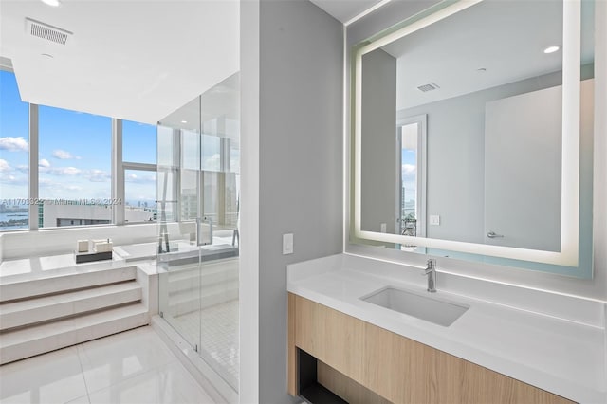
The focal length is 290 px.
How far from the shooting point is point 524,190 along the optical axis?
4.27 ft

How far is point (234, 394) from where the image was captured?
1.90 metres

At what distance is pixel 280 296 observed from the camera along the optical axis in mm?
1646

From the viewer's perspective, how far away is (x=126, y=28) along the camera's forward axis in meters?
1.92

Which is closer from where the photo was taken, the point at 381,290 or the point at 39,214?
the point at 381,290

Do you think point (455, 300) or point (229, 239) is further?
point (229, 239)

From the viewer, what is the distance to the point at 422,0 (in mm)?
1573

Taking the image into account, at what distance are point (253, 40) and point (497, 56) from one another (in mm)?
1199

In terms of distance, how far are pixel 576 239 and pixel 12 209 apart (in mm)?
6380

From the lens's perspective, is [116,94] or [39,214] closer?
[116,94]

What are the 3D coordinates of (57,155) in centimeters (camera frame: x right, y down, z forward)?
(-408, -78, 487)

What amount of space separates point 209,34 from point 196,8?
0.86ft

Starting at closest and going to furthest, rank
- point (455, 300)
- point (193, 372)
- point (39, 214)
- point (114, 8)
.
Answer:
point (455, 300)
point (114, 8)
point (193, 372)
point (39, 214)

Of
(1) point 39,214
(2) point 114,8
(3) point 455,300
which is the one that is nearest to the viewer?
(3) point 455,300

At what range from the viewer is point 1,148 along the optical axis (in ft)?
14.2

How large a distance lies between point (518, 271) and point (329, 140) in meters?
1.21

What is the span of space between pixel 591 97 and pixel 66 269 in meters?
4.53

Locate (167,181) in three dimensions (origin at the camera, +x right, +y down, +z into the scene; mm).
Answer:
(-1398, -209, 3018)

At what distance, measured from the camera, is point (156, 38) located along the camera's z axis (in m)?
2.03

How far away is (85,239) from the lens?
4.91m

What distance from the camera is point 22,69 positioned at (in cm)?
248

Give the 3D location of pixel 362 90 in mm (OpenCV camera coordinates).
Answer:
(385, -723, 1906)

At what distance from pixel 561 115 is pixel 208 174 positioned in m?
2.13
